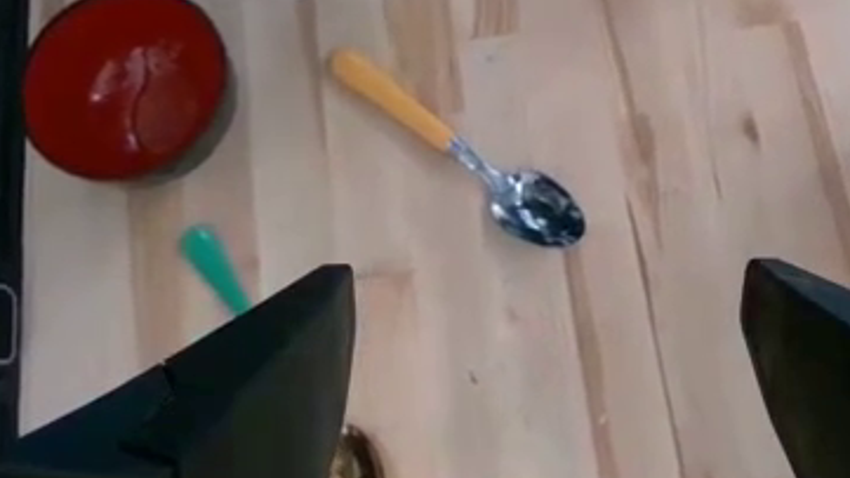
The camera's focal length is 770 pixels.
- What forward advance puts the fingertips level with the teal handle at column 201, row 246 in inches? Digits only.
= 12.3
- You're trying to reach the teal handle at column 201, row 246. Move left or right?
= left
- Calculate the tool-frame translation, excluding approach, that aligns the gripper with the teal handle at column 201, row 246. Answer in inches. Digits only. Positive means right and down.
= (-7.2, 5.6)
